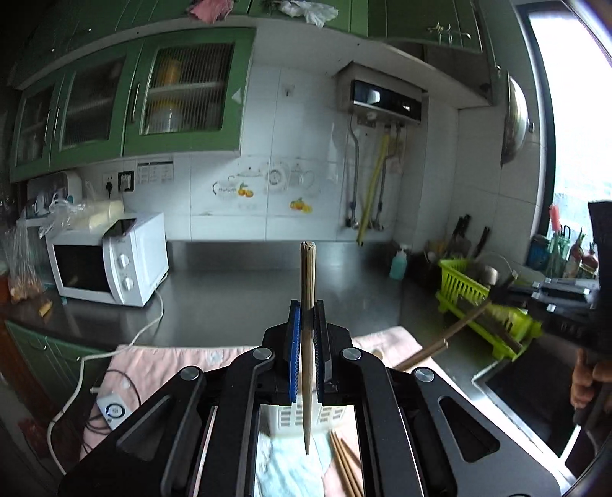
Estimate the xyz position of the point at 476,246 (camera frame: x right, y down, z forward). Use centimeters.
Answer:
(77.9, -0.4, 89.6)

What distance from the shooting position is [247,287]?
84.5cm

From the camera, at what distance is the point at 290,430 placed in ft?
0.973

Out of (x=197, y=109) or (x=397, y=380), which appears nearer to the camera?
(x=397, y=380)

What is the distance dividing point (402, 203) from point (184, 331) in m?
1.077

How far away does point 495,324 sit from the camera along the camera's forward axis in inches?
20.00

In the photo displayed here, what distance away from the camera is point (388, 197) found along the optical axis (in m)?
1.096

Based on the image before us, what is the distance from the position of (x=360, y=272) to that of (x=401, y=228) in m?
0.310

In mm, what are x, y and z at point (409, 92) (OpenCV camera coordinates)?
(421, -648, 768)

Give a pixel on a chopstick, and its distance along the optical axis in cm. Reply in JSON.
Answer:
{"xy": [307, 305], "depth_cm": 12.0}

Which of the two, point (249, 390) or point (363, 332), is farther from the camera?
point (363, 332)

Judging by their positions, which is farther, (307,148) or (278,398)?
(307,148)

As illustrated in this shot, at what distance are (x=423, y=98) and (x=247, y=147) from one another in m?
0.831

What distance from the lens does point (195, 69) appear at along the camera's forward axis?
503 millimetres

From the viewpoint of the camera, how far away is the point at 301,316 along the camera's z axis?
119mm

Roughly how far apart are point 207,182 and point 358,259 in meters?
0.788

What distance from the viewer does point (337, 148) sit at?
0.975 m

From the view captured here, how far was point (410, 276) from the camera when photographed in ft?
3.469
